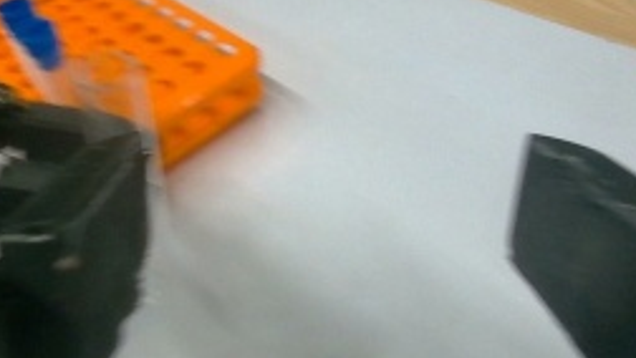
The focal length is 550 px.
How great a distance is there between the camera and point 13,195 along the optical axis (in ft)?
0.414

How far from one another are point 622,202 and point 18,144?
0.141 meters

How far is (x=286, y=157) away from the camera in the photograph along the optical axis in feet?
1.050

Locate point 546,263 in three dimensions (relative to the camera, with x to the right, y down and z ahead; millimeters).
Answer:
(37, 13, 92)

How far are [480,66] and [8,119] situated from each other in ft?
0.958

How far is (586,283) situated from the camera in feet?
0.272

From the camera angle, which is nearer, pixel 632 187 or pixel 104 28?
pixel 632 187

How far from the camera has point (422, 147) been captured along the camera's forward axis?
317 millimetres

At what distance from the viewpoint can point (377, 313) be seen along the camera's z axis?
0.829ft

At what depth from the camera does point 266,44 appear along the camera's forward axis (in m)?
0.397

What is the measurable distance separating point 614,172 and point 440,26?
327mm

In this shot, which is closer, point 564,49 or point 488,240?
point 488,240

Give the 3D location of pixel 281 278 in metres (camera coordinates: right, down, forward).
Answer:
(-0.018, 0.048, 0.268)

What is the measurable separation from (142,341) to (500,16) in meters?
0.317

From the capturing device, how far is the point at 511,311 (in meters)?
0.249

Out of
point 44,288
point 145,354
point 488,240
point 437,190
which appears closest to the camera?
point 44,288

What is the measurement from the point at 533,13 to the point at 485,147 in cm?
17.3

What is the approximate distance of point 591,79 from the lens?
0.343m

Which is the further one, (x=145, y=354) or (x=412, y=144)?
(x=412, y=144)

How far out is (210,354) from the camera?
24.5cm

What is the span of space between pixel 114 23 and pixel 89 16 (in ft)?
0.080

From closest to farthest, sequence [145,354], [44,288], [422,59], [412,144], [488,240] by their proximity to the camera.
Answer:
[44,288]
[145,354]
[488,240]
[412,144]
[422,59]

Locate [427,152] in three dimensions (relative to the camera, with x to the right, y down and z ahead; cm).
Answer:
(6.1, -1.5, 31.4)
